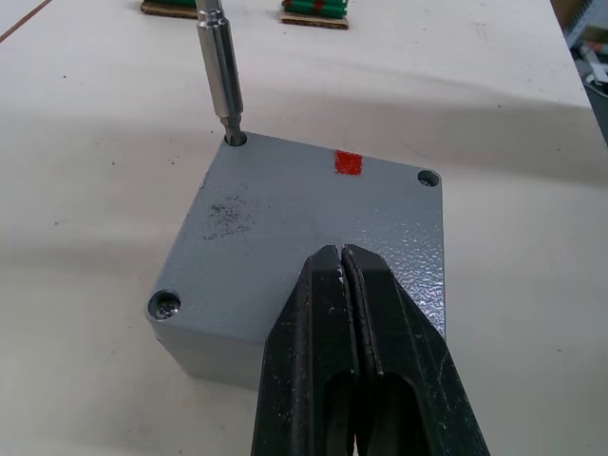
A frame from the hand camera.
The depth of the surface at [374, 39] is 11 in.
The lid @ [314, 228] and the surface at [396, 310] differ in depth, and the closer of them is the surface at [396, 310].
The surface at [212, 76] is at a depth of 4 in.
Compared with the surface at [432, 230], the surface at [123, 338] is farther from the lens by 1 in.
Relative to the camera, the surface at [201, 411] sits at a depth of 5 in.
